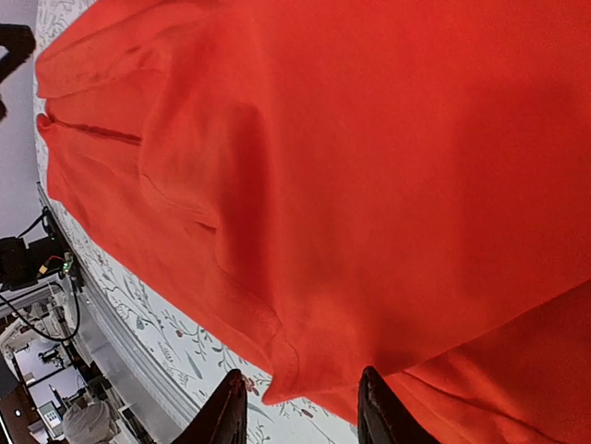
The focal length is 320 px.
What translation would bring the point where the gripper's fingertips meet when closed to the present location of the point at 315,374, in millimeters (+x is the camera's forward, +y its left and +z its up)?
(25, -6, -10)

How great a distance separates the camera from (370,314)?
3.96 inches

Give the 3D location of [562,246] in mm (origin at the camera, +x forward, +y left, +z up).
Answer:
(61, -68, -7)

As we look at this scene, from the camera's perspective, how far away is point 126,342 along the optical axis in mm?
373

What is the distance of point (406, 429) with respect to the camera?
0.06 metres

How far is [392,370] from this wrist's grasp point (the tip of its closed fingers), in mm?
33

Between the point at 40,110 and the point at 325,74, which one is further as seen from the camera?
the point at 40,110

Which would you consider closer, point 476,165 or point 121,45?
point 476,165

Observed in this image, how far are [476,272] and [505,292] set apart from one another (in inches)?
0.42

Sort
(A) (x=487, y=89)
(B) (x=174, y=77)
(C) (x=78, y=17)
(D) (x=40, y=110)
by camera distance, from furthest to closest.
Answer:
(D) (x=40, y=110) → (C) (x=78, y=17) → (B) (x=174, y=77) → (A) (x=487, y=89)

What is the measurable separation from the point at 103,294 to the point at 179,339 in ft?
0.67

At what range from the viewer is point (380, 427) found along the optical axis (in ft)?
0.21

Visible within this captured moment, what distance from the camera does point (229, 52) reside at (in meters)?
0.10

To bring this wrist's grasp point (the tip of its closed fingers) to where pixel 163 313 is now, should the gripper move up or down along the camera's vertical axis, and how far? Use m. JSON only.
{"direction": "down", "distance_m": 0.025}

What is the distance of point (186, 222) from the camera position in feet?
0.54

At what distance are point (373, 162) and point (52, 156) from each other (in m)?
0.43

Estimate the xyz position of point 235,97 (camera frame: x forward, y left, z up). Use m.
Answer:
(0.105, 0.022, 0.043)

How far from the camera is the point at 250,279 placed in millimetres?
125

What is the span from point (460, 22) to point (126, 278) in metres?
0.32

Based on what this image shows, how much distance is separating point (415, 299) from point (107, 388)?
36.65 inches

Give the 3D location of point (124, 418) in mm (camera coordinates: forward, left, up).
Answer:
(695, 501, -573)

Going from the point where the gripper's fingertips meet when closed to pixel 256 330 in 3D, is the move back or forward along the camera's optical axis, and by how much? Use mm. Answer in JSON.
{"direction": "forward", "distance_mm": 38}

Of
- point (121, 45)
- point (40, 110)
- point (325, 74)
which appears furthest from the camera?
point (40, 110)

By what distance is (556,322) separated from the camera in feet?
0.22

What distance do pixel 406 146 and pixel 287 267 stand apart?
0.06 meters

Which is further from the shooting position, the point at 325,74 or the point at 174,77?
the point at 174,77

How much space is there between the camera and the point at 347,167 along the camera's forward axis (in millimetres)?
92
